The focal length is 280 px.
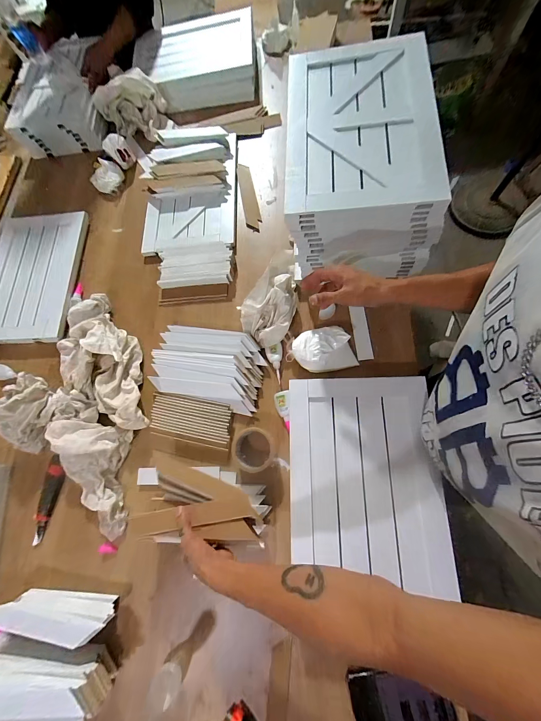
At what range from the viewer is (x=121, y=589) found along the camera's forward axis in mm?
582

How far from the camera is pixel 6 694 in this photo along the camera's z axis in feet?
1.522

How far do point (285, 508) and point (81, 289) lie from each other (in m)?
0.818

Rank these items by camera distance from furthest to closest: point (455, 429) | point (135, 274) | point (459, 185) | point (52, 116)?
point (459, 185) → point (52, 116) → point (135, 274) → point (455, 429)

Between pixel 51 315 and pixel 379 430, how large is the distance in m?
0.930

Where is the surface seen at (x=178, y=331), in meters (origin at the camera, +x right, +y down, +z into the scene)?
(-0.235, -0.075, 0.701)

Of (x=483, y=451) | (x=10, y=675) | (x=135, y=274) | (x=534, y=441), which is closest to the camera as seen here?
(x=534, y=441)

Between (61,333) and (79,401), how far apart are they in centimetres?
23.7

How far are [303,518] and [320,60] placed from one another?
0.947m

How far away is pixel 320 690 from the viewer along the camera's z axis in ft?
1.606

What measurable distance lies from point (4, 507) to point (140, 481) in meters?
0.344

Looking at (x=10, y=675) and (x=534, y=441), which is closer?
(x=534, y=441)

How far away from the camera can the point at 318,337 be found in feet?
2.066

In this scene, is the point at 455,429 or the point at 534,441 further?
the point at 455,429

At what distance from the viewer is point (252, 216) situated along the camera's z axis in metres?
0.819

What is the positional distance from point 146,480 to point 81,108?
1.227 meters

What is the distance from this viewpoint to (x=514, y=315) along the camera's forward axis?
25.3 centimetres

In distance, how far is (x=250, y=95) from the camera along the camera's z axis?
95.8 centimetres

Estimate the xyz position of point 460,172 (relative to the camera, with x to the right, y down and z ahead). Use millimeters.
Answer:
(1326, -1312, 1914)

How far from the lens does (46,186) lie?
3.074ft

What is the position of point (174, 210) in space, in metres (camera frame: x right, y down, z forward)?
(-0.294, -0.457, 0.840)

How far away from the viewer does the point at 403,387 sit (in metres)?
0.550

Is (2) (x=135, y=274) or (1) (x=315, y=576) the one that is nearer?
(1) (x=315, y=576)
